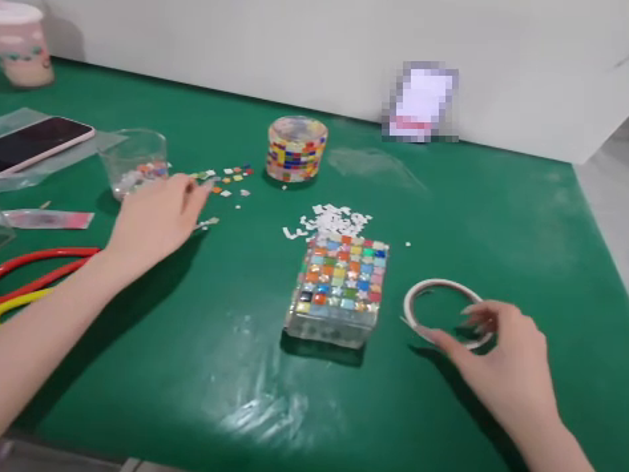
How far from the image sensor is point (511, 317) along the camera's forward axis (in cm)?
39.2

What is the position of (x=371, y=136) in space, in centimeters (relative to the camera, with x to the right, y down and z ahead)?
(9.3, -21.4, 65.1)

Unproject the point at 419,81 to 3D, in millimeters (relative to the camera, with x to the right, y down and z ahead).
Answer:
(157, -300, 562)

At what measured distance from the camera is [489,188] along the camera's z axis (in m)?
0.605

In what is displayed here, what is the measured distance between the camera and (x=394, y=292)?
0.476 meters

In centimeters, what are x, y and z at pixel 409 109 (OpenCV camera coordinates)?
(14.9, -26.0, 60.9)

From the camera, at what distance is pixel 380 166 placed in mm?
610

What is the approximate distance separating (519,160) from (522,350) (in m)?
0.427

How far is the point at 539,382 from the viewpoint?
1.250ft

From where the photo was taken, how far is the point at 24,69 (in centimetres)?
59.3

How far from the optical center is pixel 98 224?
0.491 metres

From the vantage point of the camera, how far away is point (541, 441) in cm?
35.9

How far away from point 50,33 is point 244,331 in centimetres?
70.3

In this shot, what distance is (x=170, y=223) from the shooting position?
15.46 inches
